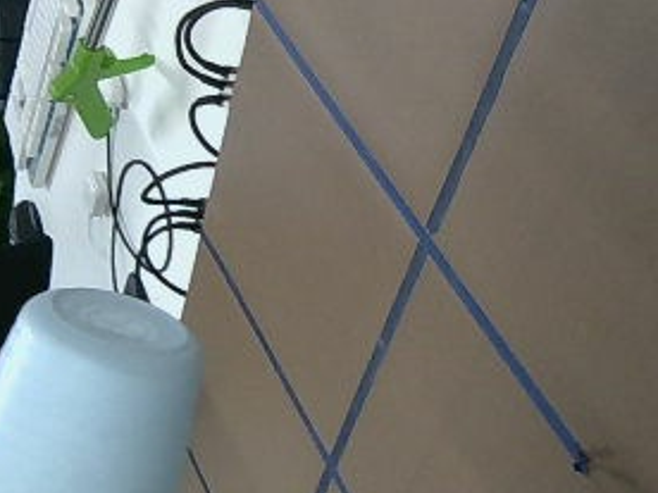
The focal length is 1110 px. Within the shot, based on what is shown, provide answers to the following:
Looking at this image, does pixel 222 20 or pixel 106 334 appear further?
pixel 222 20

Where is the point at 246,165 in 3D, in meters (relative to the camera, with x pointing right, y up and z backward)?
(-0.062, 0.061, -0.836)

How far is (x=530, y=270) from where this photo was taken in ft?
1.86

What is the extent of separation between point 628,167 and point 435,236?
0.541ft

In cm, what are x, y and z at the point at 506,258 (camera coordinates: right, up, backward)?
(9.3, -0.6, -58.0)

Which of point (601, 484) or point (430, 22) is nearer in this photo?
point (601, 484)

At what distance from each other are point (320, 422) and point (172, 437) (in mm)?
483

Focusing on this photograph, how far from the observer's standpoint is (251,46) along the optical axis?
78.6 cm

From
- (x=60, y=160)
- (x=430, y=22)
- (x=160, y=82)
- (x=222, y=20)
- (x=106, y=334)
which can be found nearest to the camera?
(x=106, y=334)

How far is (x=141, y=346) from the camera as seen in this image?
33.6cm

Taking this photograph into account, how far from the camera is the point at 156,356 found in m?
0.34

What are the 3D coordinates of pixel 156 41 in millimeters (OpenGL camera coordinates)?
(-177, 211, -1131)

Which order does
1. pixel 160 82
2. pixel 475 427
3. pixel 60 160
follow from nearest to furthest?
pixel 475 427
pixel 160 82
pixel 60 160

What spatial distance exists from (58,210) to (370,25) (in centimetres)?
101.1

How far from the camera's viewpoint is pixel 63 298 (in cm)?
34.4

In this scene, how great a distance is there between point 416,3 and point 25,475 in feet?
1.22

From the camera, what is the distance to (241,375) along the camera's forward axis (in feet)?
3.02

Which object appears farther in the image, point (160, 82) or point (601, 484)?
point (160, 82)

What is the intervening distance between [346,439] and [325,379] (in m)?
0.04

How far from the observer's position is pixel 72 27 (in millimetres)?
1290

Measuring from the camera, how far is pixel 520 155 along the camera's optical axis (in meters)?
0.55

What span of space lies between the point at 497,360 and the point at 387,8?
20.9 centimetres

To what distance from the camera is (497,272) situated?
0.59 metres
